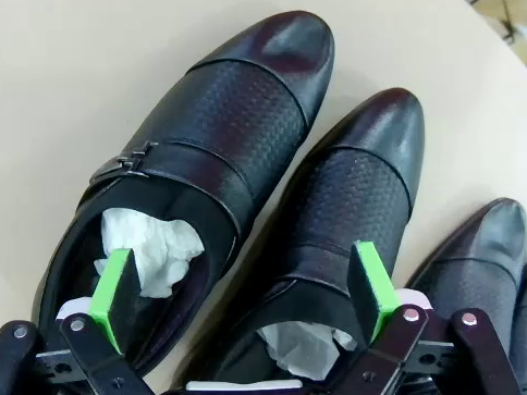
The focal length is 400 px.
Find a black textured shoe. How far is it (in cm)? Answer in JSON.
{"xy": [211, 150], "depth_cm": 19.0}
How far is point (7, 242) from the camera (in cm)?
23.0
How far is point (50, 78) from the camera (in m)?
0.252
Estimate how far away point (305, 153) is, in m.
0.272
